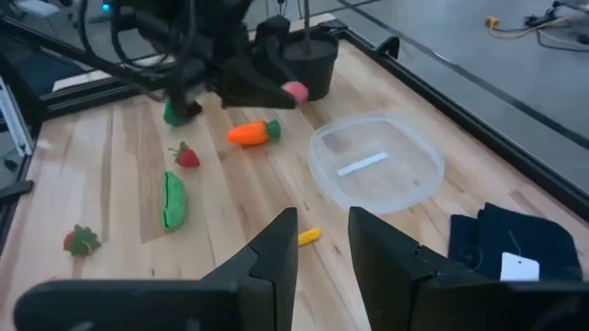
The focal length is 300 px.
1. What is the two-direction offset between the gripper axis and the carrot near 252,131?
left by 8.3 cm, then down by 6.4 cm
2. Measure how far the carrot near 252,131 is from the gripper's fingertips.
40.8 cm
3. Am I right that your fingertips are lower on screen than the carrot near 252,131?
yes
